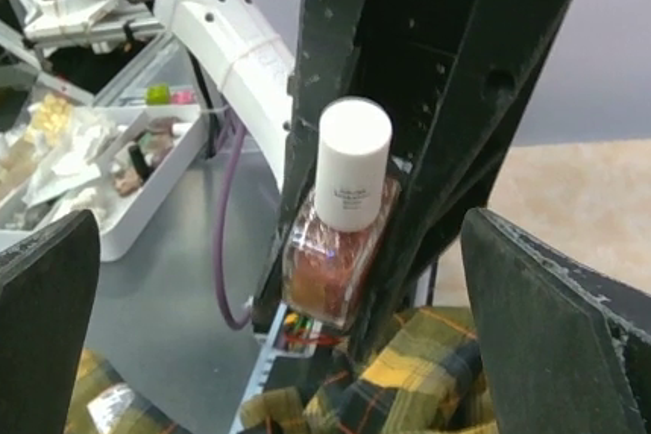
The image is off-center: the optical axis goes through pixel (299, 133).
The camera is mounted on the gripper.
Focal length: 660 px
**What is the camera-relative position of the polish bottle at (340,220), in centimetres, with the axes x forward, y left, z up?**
[15.5, -1.0, -2.1]

